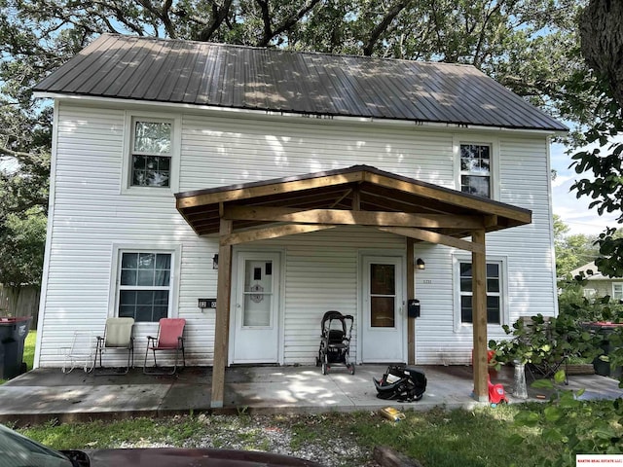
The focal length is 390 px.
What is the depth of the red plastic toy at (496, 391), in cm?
535.9
